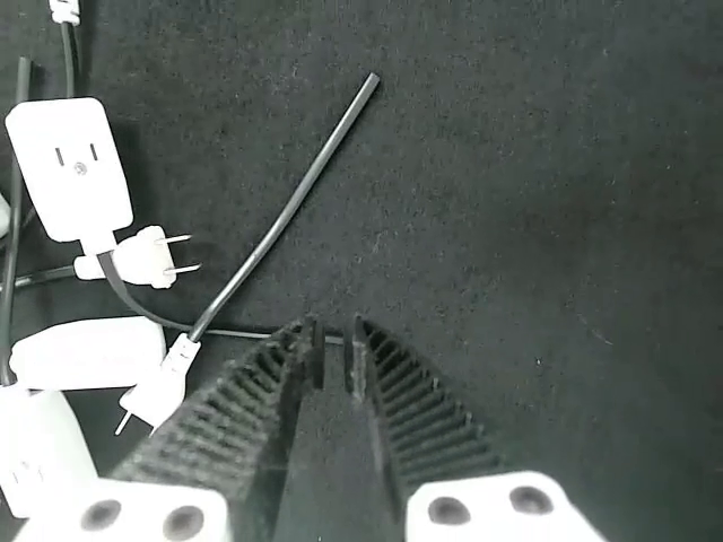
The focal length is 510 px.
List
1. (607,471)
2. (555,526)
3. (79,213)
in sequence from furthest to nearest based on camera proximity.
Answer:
(607,471) → (79,213) → (555,526)

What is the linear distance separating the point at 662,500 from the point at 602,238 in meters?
0.12

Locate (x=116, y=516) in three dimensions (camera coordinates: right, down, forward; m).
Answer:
(-0.034, 0.036, 0.074)

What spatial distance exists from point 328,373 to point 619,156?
0.476 ft

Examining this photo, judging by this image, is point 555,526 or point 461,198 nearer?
point 555,526

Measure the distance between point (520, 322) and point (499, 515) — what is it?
0.14 m

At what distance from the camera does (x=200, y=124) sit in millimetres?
204

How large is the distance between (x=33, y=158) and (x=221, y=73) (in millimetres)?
75

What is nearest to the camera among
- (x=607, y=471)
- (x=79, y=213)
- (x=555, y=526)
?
(x=555, y=526)

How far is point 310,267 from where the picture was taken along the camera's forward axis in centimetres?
21.0

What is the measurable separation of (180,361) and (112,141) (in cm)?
8.8

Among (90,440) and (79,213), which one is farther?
(90,440)

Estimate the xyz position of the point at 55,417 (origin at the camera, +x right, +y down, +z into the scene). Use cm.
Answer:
(-12.1, 6.2, 20.8)

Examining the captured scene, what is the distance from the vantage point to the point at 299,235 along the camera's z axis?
209 millimetres

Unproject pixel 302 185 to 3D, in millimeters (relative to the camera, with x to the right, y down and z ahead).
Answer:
(-21, -31, 204)

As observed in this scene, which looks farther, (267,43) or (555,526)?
(267,43)

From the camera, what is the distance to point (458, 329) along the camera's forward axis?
21.1cm

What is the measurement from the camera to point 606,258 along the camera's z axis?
0.21 metres

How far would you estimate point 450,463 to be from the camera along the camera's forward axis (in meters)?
0.09

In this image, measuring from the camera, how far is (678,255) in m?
0.21

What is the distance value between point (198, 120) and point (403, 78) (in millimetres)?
83

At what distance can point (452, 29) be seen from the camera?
0.650ft

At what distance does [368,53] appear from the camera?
0.20m
